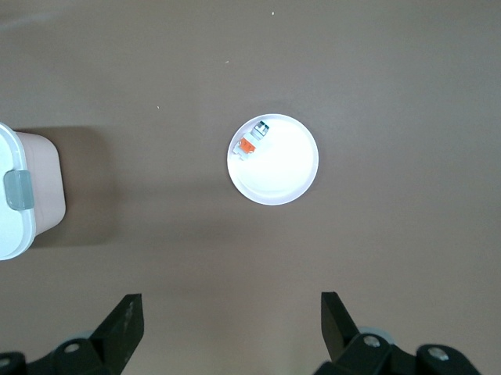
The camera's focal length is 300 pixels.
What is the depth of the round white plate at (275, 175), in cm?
60.7
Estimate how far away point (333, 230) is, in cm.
64.7
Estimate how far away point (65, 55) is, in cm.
60.7
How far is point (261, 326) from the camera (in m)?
0.682
